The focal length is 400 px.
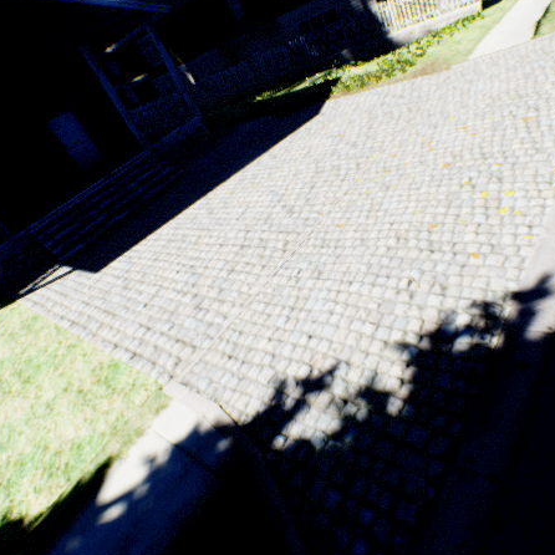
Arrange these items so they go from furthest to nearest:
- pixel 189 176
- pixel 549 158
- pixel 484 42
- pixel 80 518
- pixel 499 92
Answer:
pixel 189 176 → pixel 484 42 → pixel 499 92 → pixel 549 158 → pixel 80 518

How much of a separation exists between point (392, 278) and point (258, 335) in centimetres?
175

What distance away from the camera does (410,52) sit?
1276 centimetres

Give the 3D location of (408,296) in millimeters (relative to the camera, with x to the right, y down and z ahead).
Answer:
(1412, 195, 4279)

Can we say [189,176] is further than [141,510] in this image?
Yes

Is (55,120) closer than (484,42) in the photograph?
No

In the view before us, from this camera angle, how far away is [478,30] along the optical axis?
1149 cm

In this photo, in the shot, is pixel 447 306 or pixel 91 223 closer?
pixel 447 306

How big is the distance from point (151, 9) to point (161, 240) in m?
8.49

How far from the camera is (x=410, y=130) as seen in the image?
25.7ft

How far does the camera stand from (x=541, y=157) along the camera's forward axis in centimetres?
514

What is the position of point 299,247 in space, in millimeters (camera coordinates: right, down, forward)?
(341, -492, 6186)

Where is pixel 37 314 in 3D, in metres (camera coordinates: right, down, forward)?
(-5.19, 0.77, 8.81)

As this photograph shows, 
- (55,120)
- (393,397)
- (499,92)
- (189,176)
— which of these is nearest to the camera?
(393,397)

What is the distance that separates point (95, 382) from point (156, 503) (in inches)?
103

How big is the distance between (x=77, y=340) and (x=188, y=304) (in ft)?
7.46

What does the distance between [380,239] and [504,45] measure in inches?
297

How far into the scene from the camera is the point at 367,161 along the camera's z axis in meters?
7.58

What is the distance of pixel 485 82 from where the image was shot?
7.95 metres

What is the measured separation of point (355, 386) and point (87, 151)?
665 inches

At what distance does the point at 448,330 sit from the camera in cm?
375

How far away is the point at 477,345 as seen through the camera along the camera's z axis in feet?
11.5

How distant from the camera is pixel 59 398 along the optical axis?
586cm
